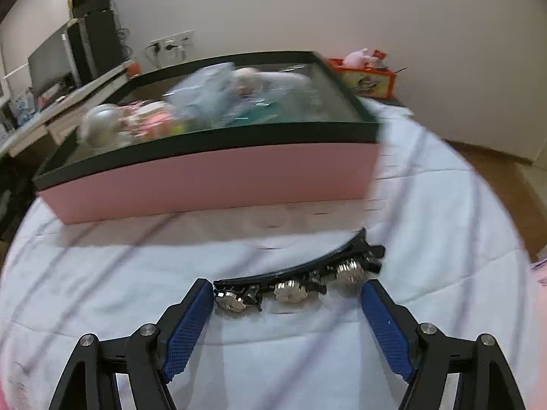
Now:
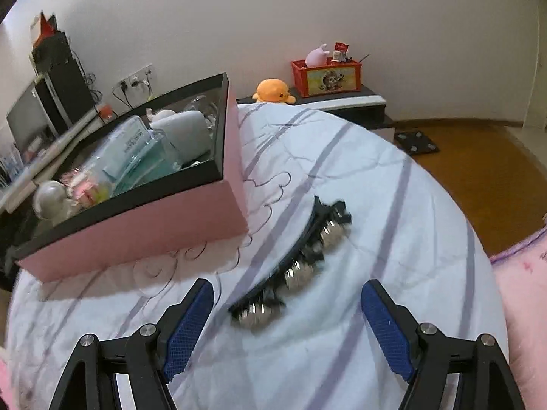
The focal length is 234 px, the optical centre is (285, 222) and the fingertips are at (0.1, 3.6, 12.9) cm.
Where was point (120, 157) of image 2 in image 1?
[214, 93]
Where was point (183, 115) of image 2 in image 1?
[287, 74]
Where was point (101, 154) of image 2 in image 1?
[195, 84]
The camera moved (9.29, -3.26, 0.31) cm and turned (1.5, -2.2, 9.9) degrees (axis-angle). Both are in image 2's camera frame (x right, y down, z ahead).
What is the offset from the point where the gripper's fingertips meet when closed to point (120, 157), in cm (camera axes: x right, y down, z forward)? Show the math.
Match in image 1: (214, 93)
Lens distortion: too large to triangulate
Estimated depth ≈ 19.1 cm
Right of the camera ≈ -17.2 cm
Down from the camera ≈ -6.8 cm
From the fingertips = (right, down, depth) - fingertips = (-17.2, -6.8, 19.1) - (0.1, 3.6, 12.9) = (-17.3, -10.4, 6.2) cm
Between the fingers? no
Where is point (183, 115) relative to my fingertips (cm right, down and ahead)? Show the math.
Match in image 1: (287, 74)
Lens distortion: too large to triangulate
Estimated depth ≈ 19.9 cm
Right of the camera ≈ -10.3 cm
Down from the camera ≈ -10.7 cm
From the fingertips = (right, down, depth) - fingertips = (-10.3, -10.7, 19.9) - (0.1, 3.6, 12.9) = (-10.4, -14.3, 7.0) cm
Between the fingers? no
